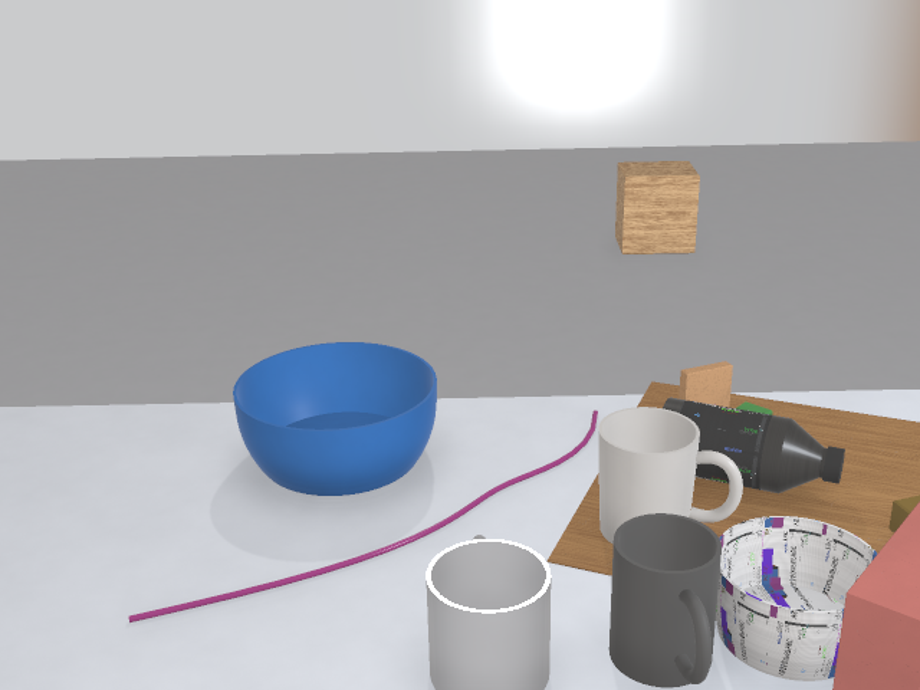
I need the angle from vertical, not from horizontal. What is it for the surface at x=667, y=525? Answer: 0°
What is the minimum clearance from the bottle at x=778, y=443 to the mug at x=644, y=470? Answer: 0.036 metres
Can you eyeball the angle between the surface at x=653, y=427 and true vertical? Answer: 2°
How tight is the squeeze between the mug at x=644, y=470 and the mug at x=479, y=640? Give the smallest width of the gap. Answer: 0.126 metres
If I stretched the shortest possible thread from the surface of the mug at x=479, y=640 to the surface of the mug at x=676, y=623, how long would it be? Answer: 0.044 metres
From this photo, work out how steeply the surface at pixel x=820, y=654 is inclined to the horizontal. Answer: 83°
